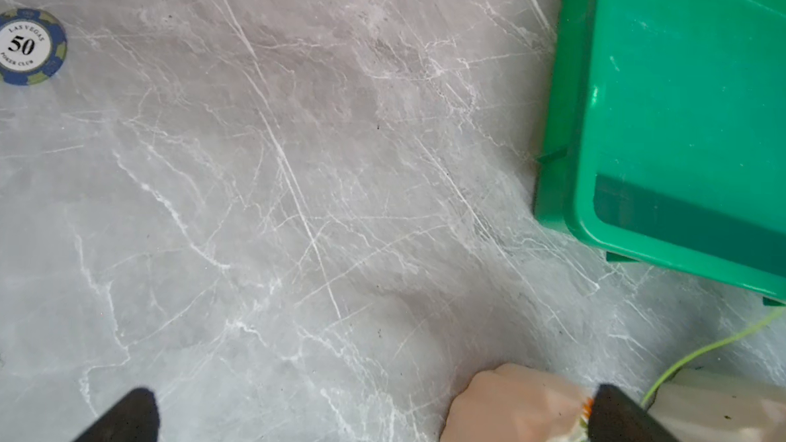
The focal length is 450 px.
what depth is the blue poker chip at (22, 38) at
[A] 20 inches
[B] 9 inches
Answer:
B
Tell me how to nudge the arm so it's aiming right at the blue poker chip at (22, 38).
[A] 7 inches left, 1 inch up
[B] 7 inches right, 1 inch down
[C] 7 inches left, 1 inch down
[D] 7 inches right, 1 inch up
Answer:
A
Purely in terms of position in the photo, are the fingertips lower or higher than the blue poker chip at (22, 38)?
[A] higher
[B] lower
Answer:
B
